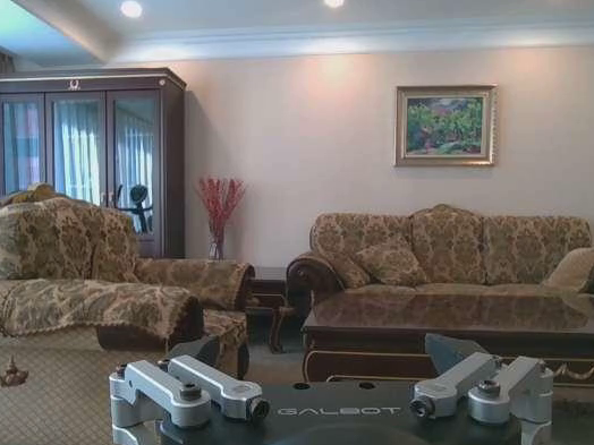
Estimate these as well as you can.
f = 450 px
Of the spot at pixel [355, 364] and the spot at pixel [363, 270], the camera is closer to the spot at pixel [355, 364].
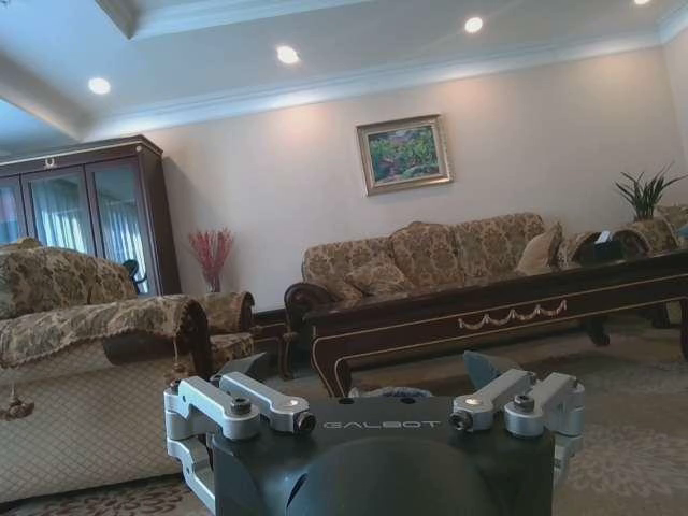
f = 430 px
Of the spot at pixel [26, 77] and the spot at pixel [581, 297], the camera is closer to the spot at pixel [581, 297].
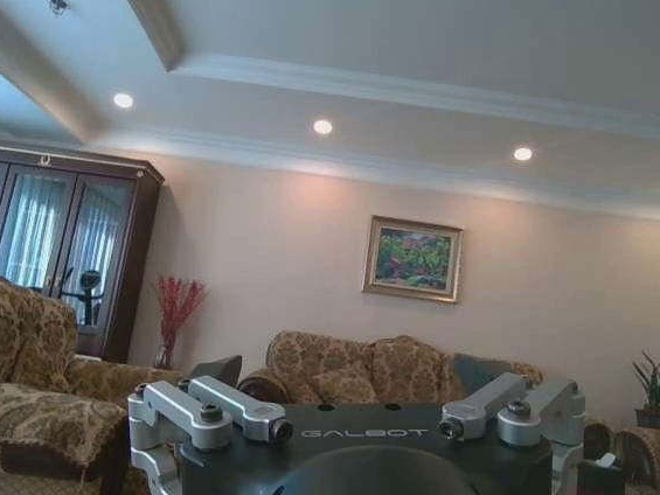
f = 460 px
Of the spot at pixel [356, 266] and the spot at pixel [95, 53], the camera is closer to the spot at pixel [95, 53].
